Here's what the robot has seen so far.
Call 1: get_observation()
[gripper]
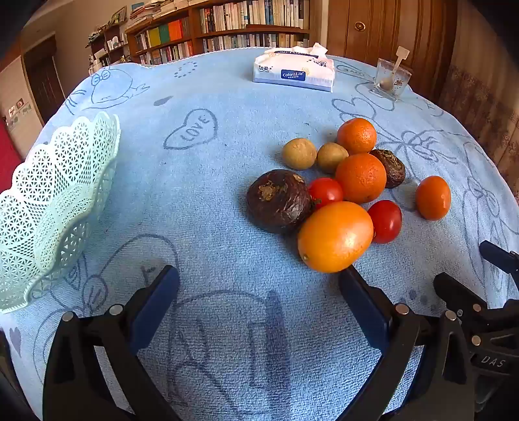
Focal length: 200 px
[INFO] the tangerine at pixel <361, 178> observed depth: 12 cm
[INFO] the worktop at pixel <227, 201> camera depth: 14 cm
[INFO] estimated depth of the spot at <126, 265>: 11 cm
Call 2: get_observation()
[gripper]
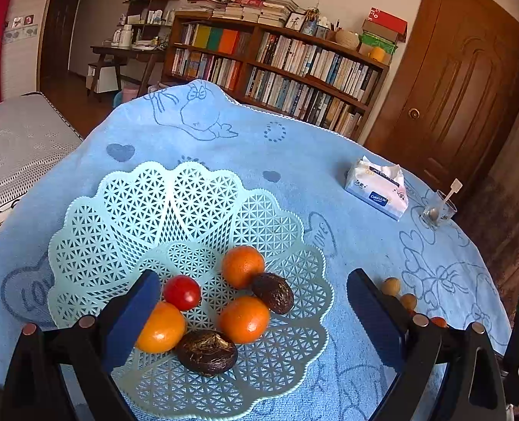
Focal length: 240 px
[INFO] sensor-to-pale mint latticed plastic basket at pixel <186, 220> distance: 23 cm
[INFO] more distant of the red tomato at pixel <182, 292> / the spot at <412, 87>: The spot at <412, 87>
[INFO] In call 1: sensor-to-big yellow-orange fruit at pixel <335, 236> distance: 9 cm
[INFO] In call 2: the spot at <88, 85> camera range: 218 cm
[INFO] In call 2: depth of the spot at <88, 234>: 15 cm
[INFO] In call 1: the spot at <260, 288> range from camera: 11 cm
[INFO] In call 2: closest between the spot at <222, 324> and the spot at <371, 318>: The spot at <371, 318>
